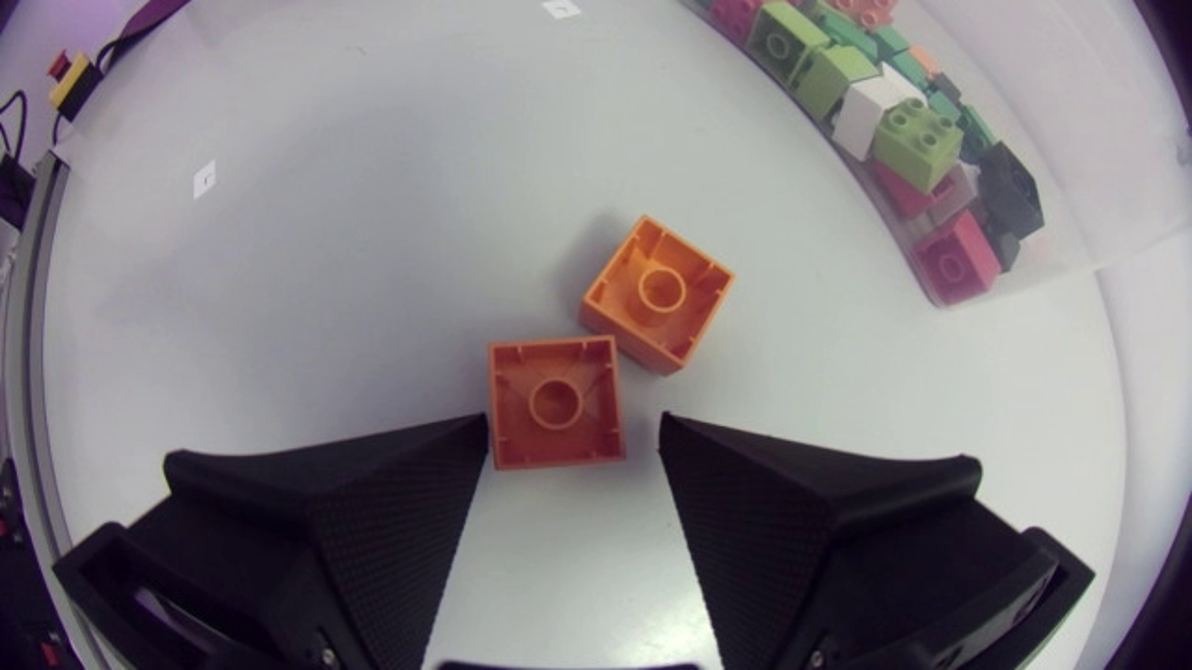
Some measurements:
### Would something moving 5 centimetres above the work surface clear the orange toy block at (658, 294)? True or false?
true

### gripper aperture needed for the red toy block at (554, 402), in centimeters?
3.1 centimetres

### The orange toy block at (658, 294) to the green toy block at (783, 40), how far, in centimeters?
14.0 centimetres

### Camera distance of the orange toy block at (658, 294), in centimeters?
11.9 centimetres

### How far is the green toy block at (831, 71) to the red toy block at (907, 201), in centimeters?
6.3 centimetres

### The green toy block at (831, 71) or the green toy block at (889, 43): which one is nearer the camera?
the green toy block at (889, 43)

